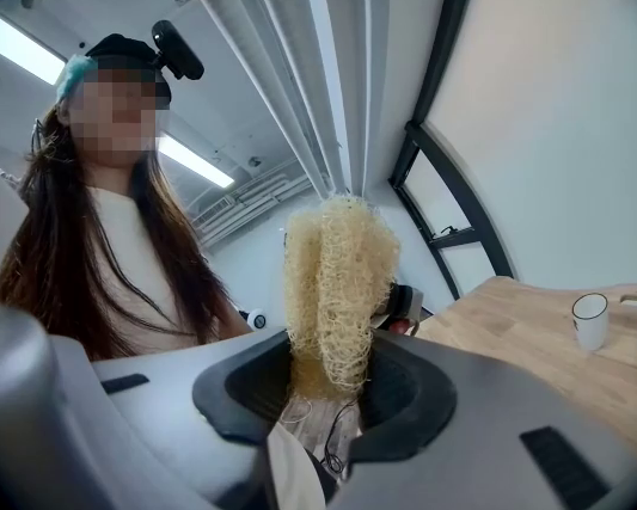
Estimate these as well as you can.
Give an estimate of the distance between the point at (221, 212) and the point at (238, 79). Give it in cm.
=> Approximately 204.5 cm.
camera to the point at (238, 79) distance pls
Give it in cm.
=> 120.0 cm, roughly.
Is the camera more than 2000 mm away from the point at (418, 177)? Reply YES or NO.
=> NO
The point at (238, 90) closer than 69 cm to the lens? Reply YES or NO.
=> NO
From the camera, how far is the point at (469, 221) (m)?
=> 0.965 m.
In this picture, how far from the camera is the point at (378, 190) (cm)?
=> The point at (378, 190) sits about 198.5 cm away.
